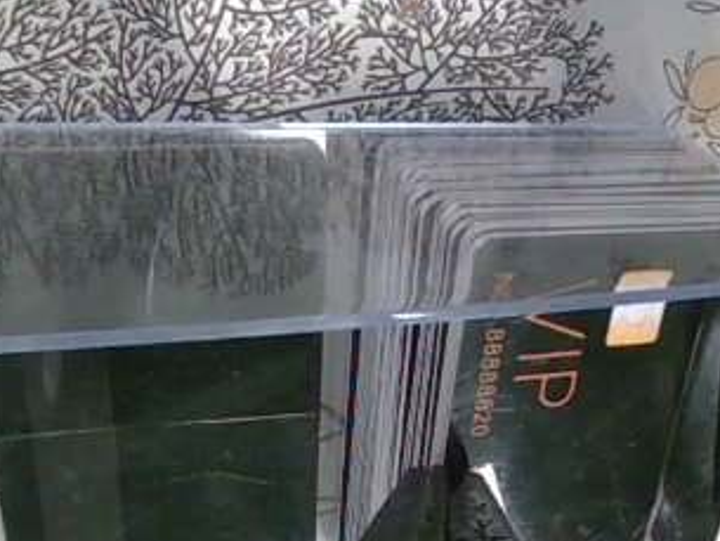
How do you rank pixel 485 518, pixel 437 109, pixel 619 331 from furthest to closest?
pixel 437 109 → pixel 619 331 → pixel 485 518

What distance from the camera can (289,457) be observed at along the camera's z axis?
0.183m

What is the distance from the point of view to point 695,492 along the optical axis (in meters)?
0.167

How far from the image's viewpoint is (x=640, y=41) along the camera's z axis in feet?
0.560

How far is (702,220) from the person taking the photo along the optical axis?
143 mm

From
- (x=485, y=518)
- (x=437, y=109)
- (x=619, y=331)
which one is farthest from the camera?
(x=437, y=109)

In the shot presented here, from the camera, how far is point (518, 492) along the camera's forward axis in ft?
0.505

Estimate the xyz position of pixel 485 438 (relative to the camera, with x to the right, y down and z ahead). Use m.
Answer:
(0.019, 0.025, 0.148)

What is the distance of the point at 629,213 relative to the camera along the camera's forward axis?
142 mm

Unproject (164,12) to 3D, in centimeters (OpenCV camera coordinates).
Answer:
(-2.7, -3.6, 14.9)

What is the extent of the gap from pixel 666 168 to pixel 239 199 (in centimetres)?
6.7

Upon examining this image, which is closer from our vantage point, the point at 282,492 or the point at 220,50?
the point at 220,50

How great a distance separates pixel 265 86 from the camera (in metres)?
0.158

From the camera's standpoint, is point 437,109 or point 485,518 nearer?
point 485,518

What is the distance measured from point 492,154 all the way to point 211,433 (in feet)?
0.221

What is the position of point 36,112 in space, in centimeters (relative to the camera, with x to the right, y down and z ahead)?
(-4.5, -2.2, 15.1)

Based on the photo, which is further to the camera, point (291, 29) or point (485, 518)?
point (291, 29)

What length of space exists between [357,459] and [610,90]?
0.259 feet

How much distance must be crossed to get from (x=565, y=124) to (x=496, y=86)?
0.60 inches

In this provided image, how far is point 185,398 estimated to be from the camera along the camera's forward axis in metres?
0.172

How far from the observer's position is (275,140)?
16.0 cm

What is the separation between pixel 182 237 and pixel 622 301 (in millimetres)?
61

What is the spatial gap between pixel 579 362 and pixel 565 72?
0.169ft
